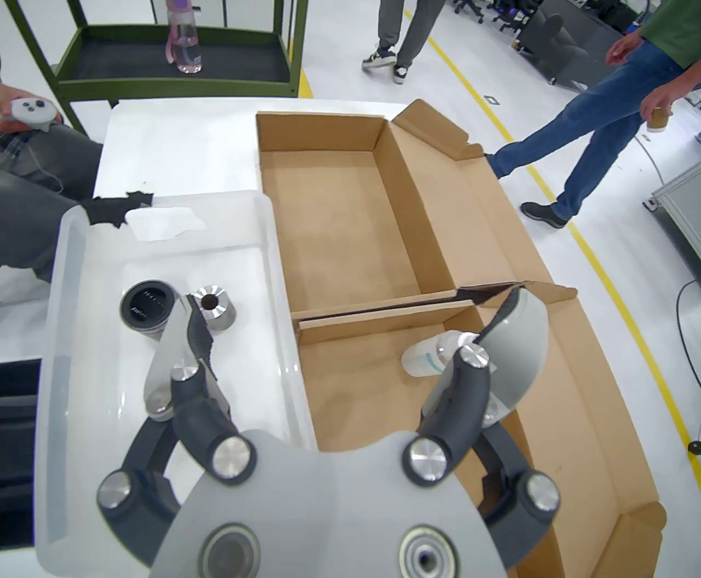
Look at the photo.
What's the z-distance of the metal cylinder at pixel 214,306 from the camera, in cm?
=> 28.6
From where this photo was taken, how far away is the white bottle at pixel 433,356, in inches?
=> 10.3
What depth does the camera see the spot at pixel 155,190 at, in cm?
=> 37.9
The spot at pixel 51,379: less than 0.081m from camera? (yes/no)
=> no
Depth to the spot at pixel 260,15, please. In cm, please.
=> 141.3
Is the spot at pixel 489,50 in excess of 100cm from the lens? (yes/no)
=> yes
